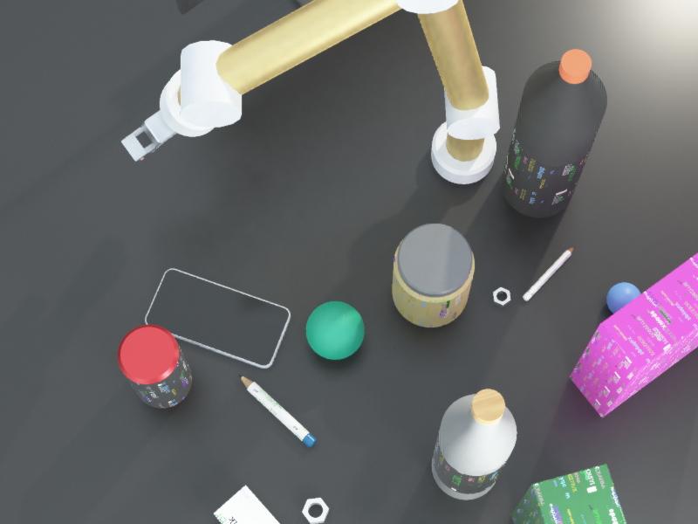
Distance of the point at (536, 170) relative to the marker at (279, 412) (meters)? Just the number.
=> 0.40
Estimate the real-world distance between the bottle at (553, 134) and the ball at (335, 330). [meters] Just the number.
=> 0.33
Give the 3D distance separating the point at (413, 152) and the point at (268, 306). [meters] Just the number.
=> 0.26
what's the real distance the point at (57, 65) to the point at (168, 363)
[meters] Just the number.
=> 0.47
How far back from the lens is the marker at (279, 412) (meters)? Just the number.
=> 1.51
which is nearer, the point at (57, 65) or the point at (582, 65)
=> point at (582, 65)
